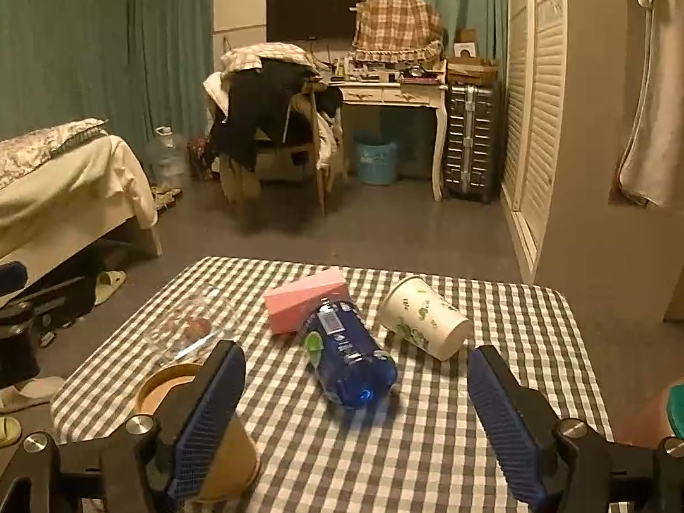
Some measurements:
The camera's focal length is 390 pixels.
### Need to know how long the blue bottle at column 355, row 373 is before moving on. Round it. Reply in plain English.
around 10 centimeters

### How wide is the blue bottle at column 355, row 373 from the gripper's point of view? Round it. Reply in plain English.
I'd put it at 6 centimeters.

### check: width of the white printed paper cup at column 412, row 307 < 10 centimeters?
yes

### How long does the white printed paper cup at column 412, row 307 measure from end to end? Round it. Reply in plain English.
Estimated 10 centimeters.

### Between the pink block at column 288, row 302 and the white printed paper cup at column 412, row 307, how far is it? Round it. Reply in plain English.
~13 centimeters

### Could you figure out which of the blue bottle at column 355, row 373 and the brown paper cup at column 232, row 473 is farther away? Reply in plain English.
I'd go with the blue bottle.

